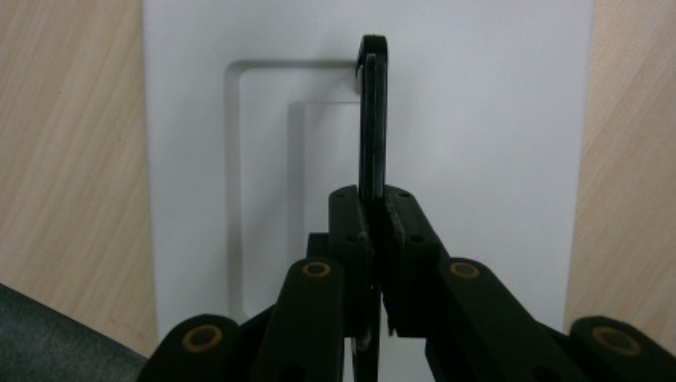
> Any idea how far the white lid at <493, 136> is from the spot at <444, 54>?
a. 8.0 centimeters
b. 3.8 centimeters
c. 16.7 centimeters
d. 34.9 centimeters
b.
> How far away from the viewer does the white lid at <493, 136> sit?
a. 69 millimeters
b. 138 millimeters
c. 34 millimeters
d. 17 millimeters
b.
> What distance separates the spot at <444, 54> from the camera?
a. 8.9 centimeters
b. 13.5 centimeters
b.
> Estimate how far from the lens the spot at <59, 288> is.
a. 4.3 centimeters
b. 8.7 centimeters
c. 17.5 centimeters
c.
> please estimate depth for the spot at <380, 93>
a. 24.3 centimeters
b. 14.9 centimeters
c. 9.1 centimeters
c.
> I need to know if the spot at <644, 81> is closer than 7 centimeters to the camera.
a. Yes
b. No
b.
